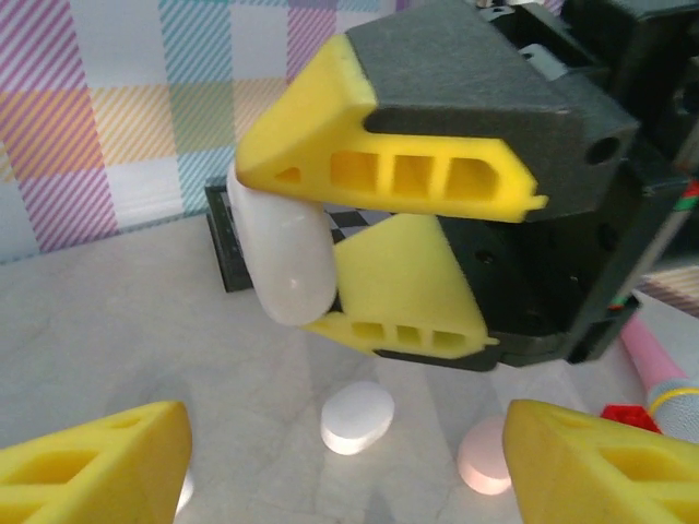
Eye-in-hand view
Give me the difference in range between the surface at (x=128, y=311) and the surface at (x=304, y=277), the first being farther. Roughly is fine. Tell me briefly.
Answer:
Roughly 31 cm farther from the camera.
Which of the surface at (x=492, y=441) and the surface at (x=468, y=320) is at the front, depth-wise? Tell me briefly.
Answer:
The surface at (x=468, y=320) is nearer the lens.
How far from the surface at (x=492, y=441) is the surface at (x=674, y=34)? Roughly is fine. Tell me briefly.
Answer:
Roughly 28 cm.
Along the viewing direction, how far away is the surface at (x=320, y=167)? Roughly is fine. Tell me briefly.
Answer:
Around 9 cm.
